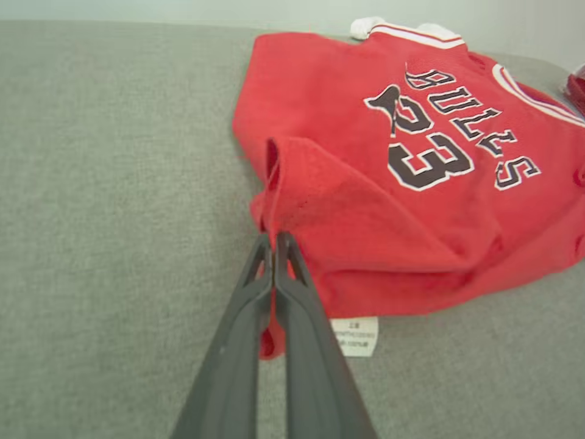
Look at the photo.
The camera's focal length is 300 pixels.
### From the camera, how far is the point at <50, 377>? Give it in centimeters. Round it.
Depth: 10 centimeters.

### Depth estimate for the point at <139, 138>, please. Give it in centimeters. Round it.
The camera is 16 centimeters from the point at <139, 138>.

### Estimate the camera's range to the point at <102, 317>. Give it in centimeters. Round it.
It's 11 centimeters away.

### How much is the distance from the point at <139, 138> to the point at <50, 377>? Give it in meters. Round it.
About 0.12 meters.

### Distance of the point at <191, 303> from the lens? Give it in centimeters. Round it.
Looks like 13 centimeters.

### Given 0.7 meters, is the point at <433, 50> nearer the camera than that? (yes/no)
yes

